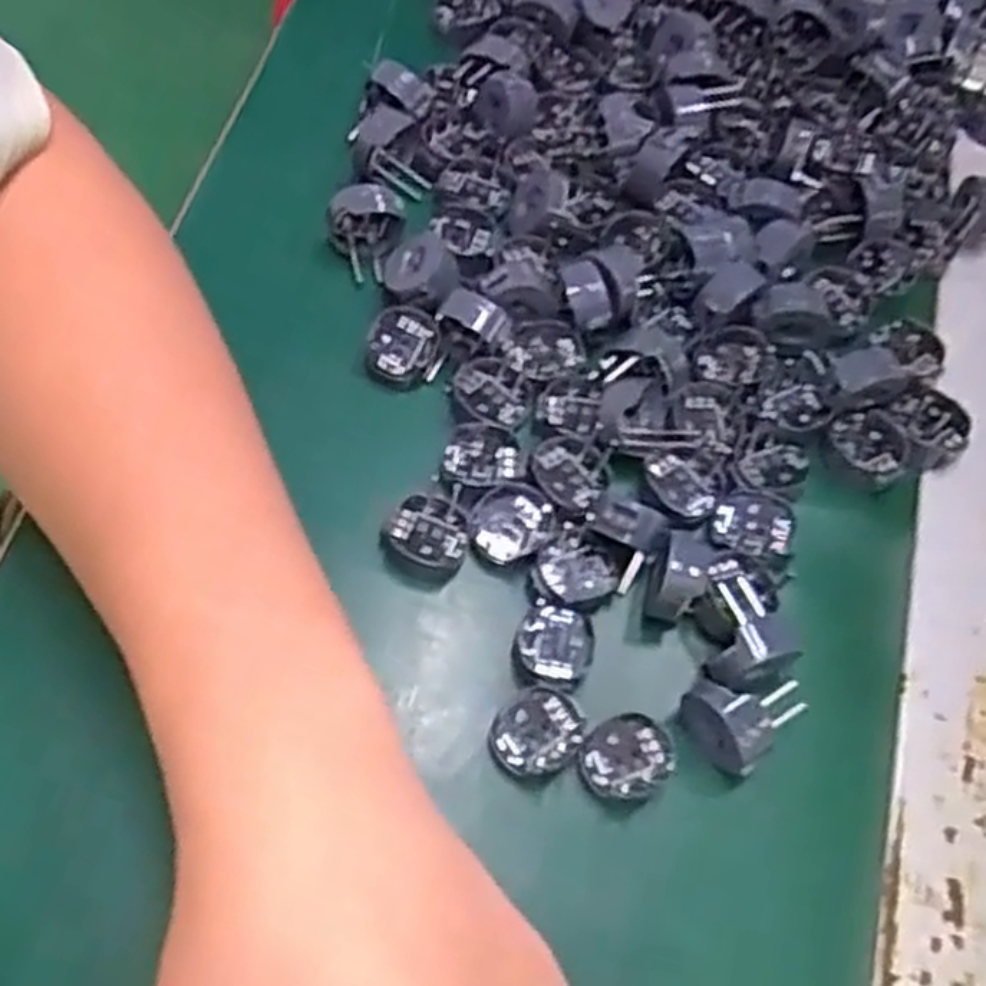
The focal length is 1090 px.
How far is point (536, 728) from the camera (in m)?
0.334
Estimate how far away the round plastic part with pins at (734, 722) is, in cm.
33.8
